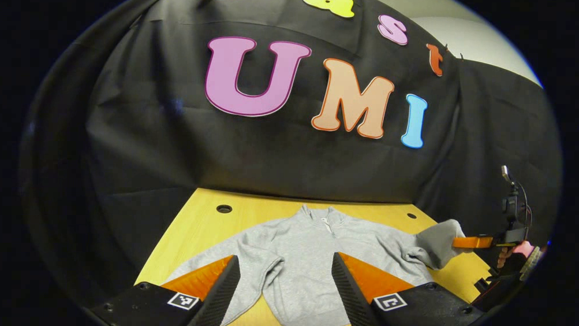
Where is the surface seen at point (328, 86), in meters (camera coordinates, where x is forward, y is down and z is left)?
(0.563, -0.293, -0.128)

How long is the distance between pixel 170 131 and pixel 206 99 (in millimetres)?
173

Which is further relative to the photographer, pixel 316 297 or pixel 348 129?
pixel 348 129

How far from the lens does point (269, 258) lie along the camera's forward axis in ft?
1.15

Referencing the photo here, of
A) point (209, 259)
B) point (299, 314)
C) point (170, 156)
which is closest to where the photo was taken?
point (299, 314)

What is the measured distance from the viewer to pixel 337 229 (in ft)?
1.79

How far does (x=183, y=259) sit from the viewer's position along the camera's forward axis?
12.07 inches

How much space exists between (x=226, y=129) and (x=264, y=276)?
1.616ft

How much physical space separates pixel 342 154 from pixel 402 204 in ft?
1.65

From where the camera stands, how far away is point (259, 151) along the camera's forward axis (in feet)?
2.03

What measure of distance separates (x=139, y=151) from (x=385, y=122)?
0.92m

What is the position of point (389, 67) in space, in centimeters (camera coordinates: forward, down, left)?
(58.5, -45.8, -40.7)

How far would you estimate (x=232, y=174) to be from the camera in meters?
0.64

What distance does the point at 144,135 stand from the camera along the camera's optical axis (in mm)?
472

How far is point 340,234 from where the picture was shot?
520 millimetres

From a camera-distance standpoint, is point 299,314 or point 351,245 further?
point 351,245

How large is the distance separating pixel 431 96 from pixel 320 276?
3.286 ft

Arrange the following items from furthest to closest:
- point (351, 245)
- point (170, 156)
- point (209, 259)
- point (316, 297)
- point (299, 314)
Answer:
point (170, 156) → point (351, 245) → point (209, 259) → point (316, 297) → point (299, 314)

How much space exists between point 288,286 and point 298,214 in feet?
1.01

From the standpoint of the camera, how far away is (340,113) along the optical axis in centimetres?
61.0

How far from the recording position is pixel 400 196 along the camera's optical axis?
800 mm

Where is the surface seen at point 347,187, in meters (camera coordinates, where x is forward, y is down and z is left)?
(0.720, 0.111, -0.235)

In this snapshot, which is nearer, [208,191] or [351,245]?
[351,245]
